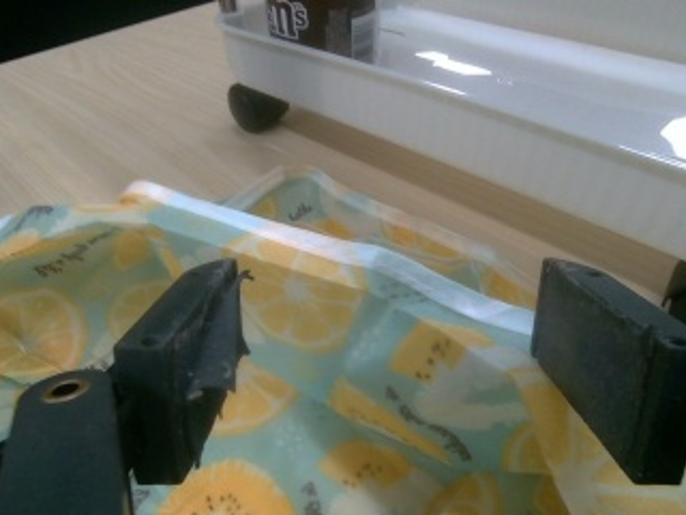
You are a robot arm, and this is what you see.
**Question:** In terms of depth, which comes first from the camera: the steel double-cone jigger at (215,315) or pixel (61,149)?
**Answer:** I don't see a steel double-cone jigger.

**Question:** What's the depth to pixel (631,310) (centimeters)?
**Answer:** Somewhere near 7.5 cm.

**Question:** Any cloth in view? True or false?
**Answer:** true

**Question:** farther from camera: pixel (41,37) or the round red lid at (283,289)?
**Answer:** The camera can't see the round red lid from here.

